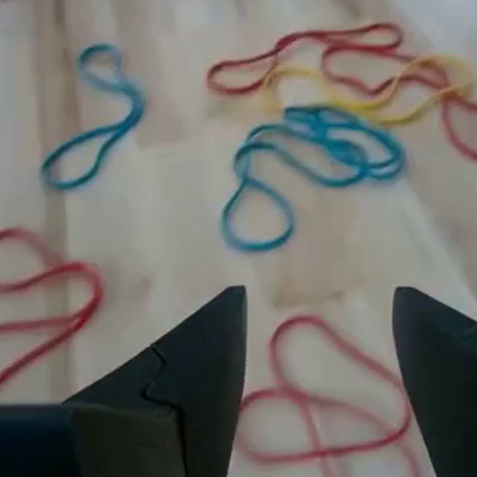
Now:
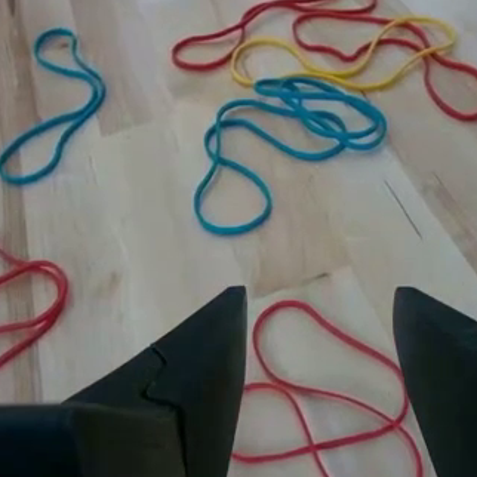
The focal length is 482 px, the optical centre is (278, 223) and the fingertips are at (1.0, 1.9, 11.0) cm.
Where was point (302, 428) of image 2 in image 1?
[311, 434]
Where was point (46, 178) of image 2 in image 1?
[86, 185]
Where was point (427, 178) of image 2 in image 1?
[438, 210]
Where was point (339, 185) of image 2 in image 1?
[357, 212]
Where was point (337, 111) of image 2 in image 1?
[359, 141]
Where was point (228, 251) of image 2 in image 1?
[251, 265]
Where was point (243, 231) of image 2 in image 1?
[266, 248]
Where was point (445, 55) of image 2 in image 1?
[463, 95]
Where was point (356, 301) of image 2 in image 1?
[367, 321]
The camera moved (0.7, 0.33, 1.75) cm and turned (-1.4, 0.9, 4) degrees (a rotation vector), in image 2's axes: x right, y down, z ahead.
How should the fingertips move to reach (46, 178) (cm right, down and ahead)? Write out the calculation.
Same point in image 1: (86, 185)
Lens distortion: small
Corrected for the turn = (86, 185) rotated by (1.4, -0.9, -4) degrees = (74, 187)
Disparity in x = 74 - 46 = 28 px
Pixels from centre = 74 - 278 = -204 px
Depth = (focal length * move right - pixels from centre * move ahead) / disparity = (482 * 0.7 - (-204) * 1.75) / 28 = (337.4 - (-357)) / 28 = 694.4 / 28 = 24.8 cm
Right of the camera = (x - centre x) * depth / focal length = (46 - 278) * 24.8 / 482 = -11.9 cm
Down from the camera = (y - centre y) * depth / focal length = (178 - 223) * 24.8 / 482 = -2.3 cm
From the fingertips = (right, down, depth) - fingertips = (-11.9, -2.3, 24.8) - (1.0, 1.9, 11.0) = (-12.9, -4.2, 13.8) cm
Would the fingertips close on that exact spot? no
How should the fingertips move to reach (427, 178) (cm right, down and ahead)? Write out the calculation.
Same point in image 1: (438, 210)
Lens distortion: small
Corrected for the turn = (438, 210) rotated by (1.4, -0.9, -4) degrees = (428, 187)
Disparity in y = 187 - 178 = 9 px, too small to triangulate
Estimated depth ~ 22.7 cm
Right of the camera = (x - centre x) * depth / focal length = (427 - 278) * 22.7 / 482 = 7.0 cm
Down from the camera = (y - centre y) * depth / focal length = (178 - 223) * 22.7 / 482 = -2.1 cm
From the fingertips = (right, down, depth) - fingertips = (7.0, -2.1, 22.7) - (1.0, 1.9, 11.0) = (6.0, -4.0, 11.7) cm
Would the fingertips close on that exact spot? no
